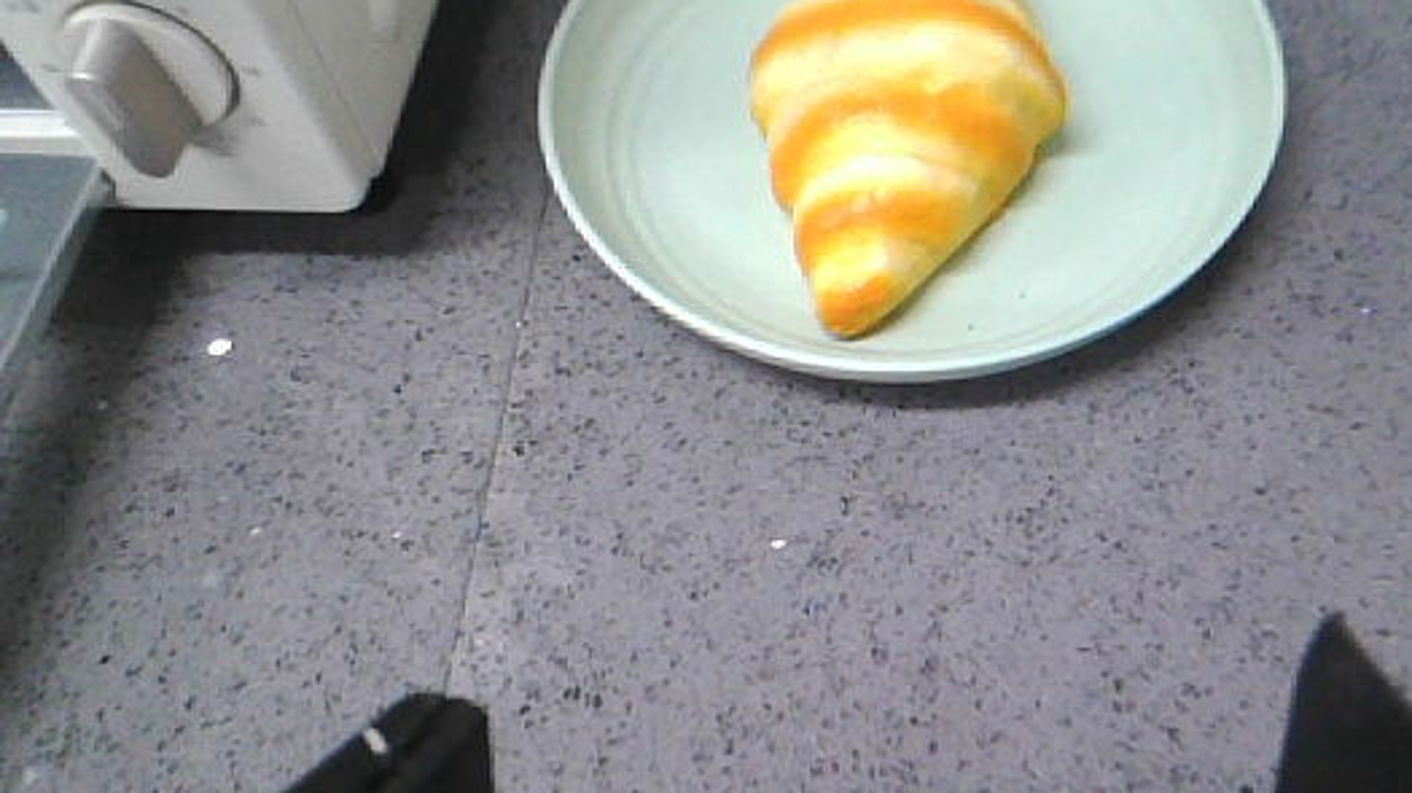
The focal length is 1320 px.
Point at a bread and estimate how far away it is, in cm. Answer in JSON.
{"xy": [905, 73], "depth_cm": 32.5}
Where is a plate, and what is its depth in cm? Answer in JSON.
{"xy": [1163, 38], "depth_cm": 37.6}
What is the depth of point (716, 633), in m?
0.303
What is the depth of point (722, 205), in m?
0.362
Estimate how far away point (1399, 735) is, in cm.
9.8
